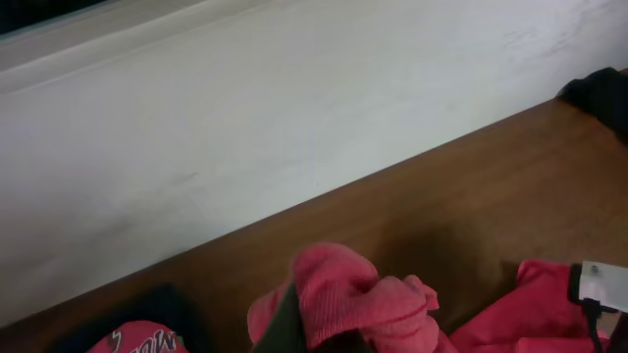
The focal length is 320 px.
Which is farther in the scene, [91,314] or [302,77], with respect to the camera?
[91,314]

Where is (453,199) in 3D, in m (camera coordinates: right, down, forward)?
(0.244, 0.039, 0.558)

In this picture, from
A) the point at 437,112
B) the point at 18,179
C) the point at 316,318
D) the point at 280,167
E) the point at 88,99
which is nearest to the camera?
the point at 316,318

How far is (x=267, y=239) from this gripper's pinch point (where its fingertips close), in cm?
48.7

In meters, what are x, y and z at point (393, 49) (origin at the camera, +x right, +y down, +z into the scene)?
(0.106, -0.171, 0.425)

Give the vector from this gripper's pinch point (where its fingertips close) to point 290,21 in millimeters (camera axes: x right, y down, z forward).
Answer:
(-25, -206, 254)

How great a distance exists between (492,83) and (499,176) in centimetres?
16.6

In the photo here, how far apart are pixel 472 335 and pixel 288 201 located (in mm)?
350

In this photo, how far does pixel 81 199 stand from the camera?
0.420 meters

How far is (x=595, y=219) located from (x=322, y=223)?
43.5cm

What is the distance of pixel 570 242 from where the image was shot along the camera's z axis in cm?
48.1

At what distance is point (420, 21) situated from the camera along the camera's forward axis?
1.335 ft

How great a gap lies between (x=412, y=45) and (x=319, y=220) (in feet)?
1.051

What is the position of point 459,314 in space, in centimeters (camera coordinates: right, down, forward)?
(20.5, 19.4, 44.8)

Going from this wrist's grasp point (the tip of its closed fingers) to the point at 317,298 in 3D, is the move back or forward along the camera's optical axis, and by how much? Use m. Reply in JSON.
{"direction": "back", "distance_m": 0.020}

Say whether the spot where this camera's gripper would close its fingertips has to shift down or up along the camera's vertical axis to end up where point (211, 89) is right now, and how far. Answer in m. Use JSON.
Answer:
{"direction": "up", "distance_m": 0.137}

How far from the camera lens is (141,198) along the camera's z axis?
456 mm

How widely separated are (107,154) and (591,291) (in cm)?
56.5

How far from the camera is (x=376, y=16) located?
1.248 feet

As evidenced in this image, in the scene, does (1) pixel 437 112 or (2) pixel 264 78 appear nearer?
(2) pixel 264 78

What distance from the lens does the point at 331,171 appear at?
0.567 metres

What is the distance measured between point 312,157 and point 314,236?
141 mm

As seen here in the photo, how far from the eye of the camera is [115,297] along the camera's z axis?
54.9cm

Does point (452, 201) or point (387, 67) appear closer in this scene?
point (387, 67)

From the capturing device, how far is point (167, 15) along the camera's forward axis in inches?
11.99

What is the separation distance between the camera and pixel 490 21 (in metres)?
0.448

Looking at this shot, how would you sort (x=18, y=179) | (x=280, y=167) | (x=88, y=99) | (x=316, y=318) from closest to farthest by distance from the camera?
(x=316, y=318) < (x=88, y=99) < (x=18, y=179) < (x=280, y=167)
